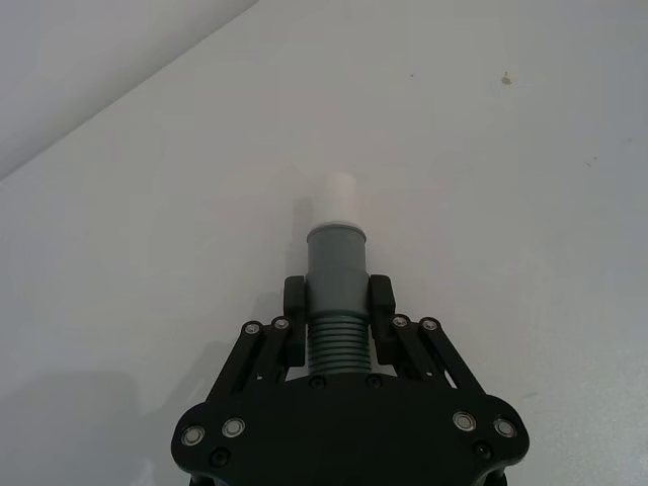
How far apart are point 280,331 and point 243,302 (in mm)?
29

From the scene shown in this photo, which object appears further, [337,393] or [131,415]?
[131,415]

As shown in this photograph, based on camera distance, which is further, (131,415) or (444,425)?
(131,415)

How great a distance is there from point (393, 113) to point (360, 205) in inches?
2.34

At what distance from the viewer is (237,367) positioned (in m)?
0.123

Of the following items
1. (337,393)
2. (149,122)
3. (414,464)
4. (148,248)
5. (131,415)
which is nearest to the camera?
(414,464)

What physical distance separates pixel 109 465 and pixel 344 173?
14.3 centimetres

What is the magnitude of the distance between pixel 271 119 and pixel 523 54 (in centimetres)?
14.9

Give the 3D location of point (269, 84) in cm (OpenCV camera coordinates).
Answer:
(-2.9, -8.6, 21.5)

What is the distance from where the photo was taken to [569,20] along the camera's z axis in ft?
0.772

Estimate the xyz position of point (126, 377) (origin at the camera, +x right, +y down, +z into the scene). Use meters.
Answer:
(-0.073, 0.049, 0.146)

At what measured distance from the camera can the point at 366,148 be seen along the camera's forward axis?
197 mm

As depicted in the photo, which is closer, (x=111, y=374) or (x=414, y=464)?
(x=414, y=464)

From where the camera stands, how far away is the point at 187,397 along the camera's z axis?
0.146 metres

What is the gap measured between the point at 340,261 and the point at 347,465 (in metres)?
0.083

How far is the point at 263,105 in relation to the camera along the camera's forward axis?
0.682 ft

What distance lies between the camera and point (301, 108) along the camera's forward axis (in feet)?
0.683

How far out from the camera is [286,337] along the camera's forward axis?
0.457 ft

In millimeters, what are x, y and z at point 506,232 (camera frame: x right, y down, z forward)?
(81, -5, 176)

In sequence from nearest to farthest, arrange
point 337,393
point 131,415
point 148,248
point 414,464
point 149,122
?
point 414,464 < point 337,393 < point 131,415 < point 148,248 < point 149,122

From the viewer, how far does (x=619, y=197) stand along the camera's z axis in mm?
182

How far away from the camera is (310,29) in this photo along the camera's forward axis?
23.6 cm

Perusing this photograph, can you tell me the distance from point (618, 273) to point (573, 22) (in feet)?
0.532
